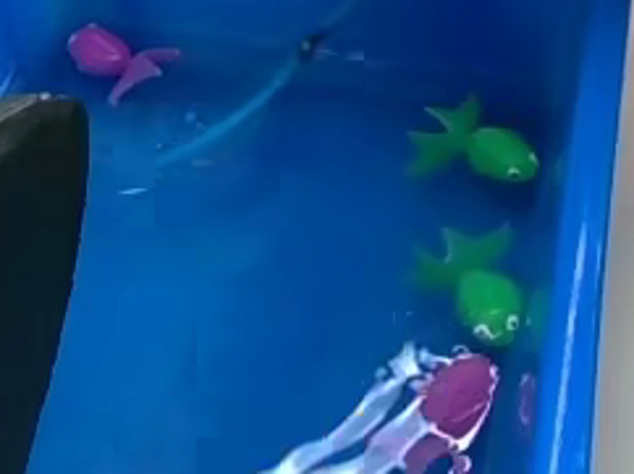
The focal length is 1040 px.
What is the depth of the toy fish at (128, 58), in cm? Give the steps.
Actual size ≈ 2.4 cm
Endpoints: (95, 23), (147, 79)
Size in pixels = √((147 - 95)² + (79 - 23)²) = 76 px
Depth = focal length × actual size / size in pixels = 1040 × 2.4 / 76 = 32.8 cm
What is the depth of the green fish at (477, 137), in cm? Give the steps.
Actual size ≈ 3.4 cm
Endpoints: (410, 133), (525, 141)
Size in pixels = √((525 - 410)² + (141 - 133)²) = 115 px
Depth = focal length × actual size / size in pixels = 1040 × 3.4 / 115 = 30.7 cm
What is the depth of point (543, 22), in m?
0.28
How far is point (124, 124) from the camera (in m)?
0.31
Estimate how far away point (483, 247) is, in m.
0.27
